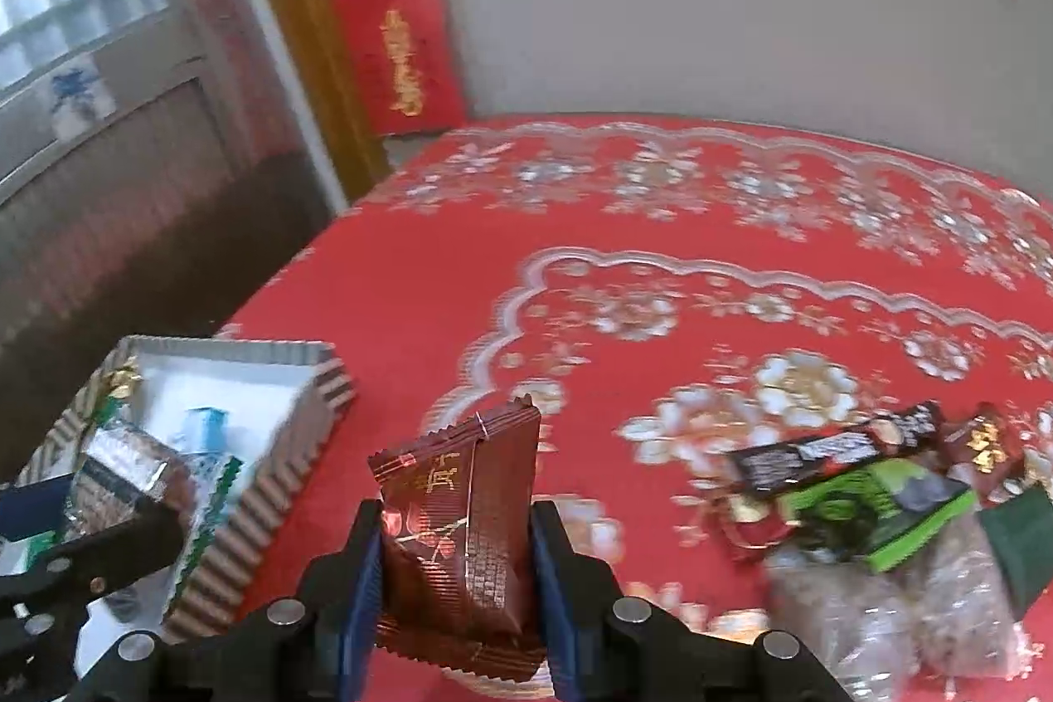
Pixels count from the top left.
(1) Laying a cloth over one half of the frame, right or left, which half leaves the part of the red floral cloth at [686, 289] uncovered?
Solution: left
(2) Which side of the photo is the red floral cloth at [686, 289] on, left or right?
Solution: right
